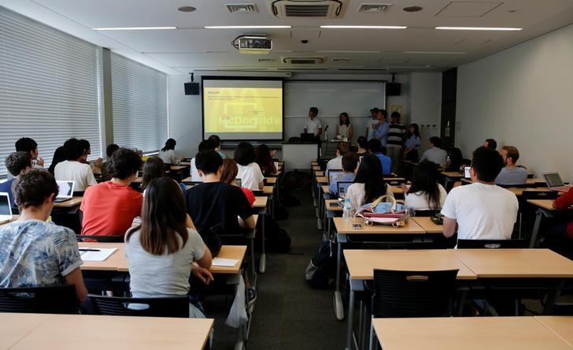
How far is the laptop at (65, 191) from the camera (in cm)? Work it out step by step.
Edges: (64, 180), (64, 201)
True size ≈ 23.7 cm
Apparent size = 201 - 180 = 21 px
Focal length ≈ 400 px
Depth = focal length * true size / apparent size = 400 * 23.7 / 21 = 451.4 cm
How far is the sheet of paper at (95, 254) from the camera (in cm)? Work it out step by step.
Edges: (79, 250), (116, 250)
True size ≈ 24.6 cm
Apparent size = 116 - 79 = 37 px
Depth = focal length * true size / apparent size = 400 * 24.6 / 37 = 265.9 cm
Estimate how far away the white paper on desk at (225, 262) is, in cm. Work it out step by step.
Edges: (212, 261), (236, 263)
True size ≈ 15.5 cm
Apparent size = sqrt((236 - 212)^2 + (263 - 261)^2) = 24 px
Depth = focal length * true size / apparent size = 400 * 15.5 / 24 = 258.3 cm
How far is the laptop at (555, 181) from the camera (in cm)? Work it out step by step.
Edges: (546, 172), (564, 191)
True size ≈ 36.9 cm
Apparent size = sqrt((564 - 546)^2 + (191 - 172)^2) = 26 px
Depth = focal length * true size / apparent size = 400 * 36.9 / 26 = 567.7 cm
